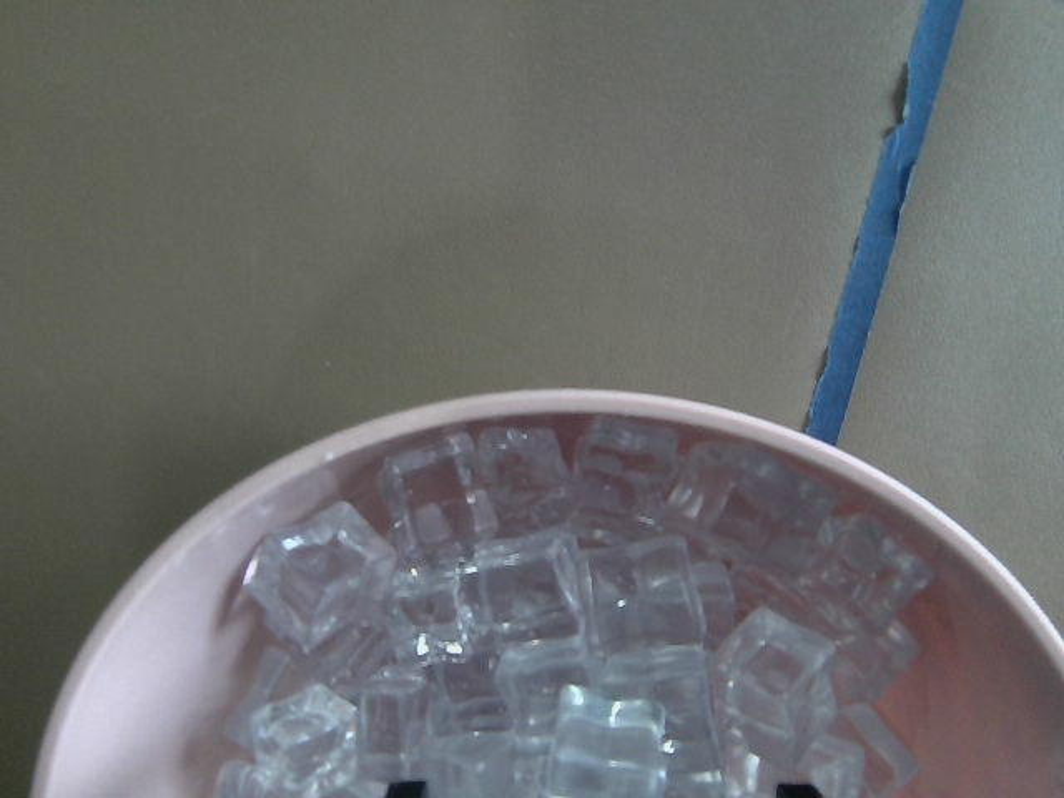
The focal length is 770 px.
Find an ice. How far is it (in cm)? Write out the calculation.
Position in the image: (320, 572)
Endpoints: (263, 606), (382, 539)
Span in the image = sqrt((382 - 263)^2 + (606 - 539)^2) = 137 px
Real span ≈ 3.0 cm
Distance from the camera = focal length * real span / span in the image = 770 * 3.0 / 137 = 16.9 cm
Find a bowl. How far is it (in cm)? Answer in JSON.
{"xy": [157, 677], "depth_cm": 16.3}
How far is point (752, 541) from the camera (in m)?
0.161
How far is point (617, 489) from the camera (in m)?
0.172
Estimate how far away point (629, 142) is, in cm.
21.2
